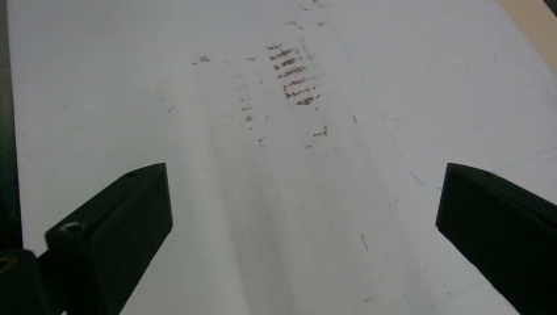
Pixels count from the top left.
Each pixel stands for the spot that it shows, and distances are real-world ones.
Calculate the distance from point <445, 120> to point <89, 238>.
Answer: about 292 mm
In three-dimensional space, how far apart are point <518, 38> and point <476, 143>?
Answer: about 152 mm
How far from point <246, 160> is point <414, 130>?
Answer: about 155 mm
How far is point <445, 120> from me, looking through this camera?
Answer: about 268 mm
